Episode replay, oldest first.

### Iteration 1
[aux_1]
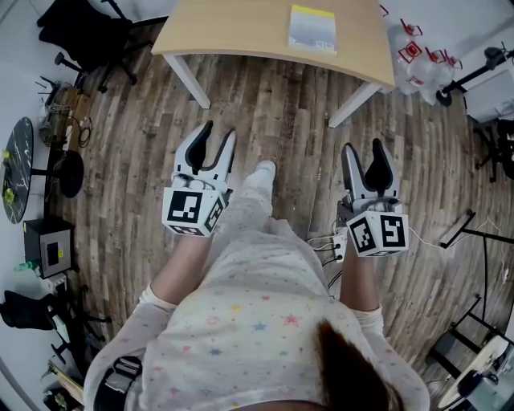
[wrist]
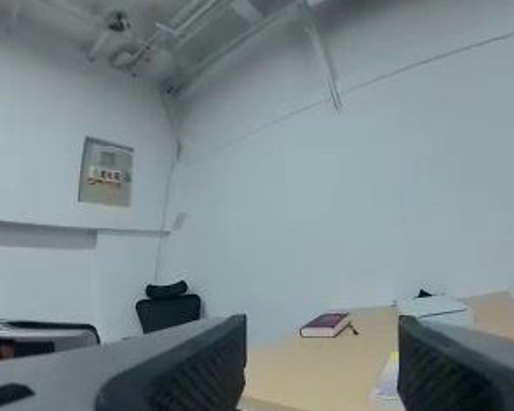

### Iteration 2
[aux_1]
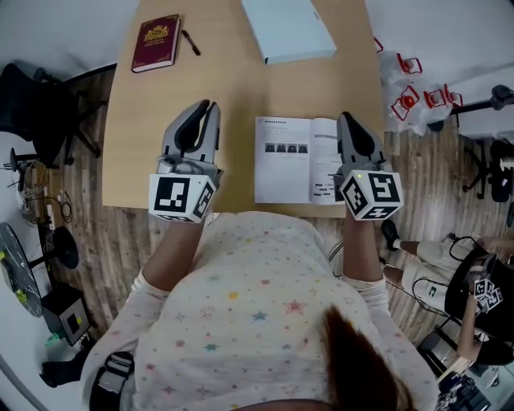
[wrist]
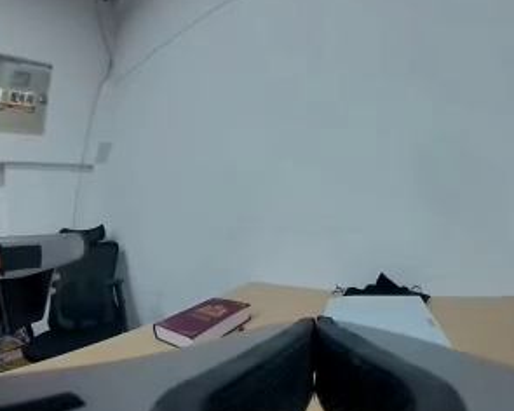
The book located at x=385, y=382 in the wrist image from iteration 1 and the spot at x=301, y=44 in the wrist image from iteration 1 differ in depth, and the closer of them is the book located at x=385, y=382 in the wrist image from iteration 1.
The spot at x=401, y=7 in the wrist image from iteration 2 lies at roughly 0.65 metres from the camera.
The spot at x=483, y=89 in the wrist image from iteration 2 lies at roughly 0.53 metres from the camera.
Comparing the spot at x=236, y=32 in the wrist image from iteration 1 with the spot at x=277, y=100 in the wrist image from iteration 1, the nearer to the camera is the spot at x=277, y=100 in the wrist image from iteration 1.
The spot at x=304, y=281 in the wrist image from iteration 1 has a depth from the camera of 1.64 metres.
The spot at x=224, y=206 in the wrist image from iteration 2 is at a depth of 1.19 metres.
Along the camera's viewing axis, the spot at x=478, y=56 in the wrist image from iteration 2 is 0.52 metres out.
